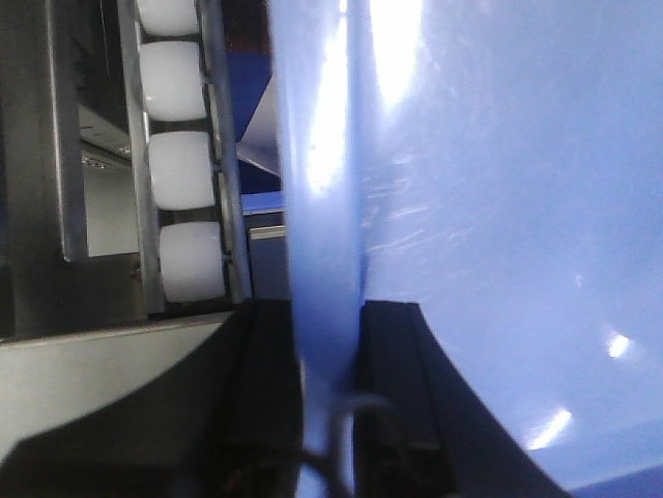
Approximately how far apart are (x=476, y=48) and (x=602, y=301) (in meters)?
0.100

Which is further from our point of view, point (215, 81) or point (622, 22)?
point (215, 81)

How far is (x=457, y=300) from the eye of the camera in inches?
6.71

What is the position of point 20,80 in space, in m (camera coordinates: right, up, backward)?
(-0.121, 0.059, -0.211)

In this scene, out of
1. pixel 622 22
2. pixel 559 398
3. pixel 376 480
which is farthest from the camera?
pixel 559 398

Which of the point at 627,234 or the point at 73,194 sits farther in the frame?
the point at 73,194

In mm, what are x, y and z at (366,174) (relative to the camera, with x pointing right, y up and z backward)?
(13, 14, -142)

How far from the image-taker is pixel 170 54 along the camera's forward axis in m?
0.203

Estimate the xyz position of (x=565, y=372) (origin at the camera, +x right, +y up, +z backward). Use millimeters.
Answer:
(89, -53, -187)

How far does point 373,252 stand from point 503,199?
0.142 ft

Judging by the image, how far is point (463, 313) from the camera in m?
0.173

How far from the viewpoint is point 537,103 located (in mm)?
149

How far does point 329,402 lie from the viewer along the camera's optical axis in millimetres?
101

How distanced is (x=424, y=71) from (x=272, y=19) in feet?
0.216

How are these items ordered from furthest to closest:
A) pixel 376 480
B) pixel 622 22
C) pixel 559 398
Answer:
pixel 559 398 > pixel 622 22 > pixel 376 480

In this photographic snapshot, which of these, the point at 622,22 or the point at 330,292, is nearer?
the point at 330,292

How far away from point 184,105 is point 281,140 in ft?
0.428

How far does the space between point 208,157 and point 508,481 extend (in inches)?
6.61

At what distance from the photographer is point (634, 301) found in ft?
0.586

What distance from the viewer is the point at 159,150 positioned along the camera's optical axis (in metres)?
0.201

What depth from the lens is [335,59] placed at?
82mm

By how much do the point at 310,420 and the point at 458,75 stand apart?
0.312 ft

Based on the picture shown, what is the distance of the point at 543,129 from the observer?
0.152 meters
